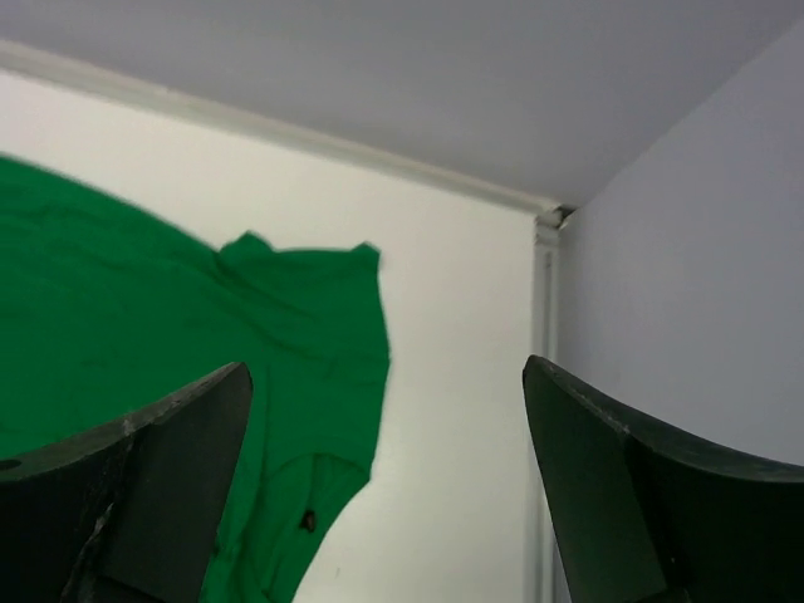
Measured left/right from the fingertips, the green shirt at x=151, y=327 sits 0.244 meters to the left.
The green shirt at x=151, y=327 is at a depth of 0.488 meters.
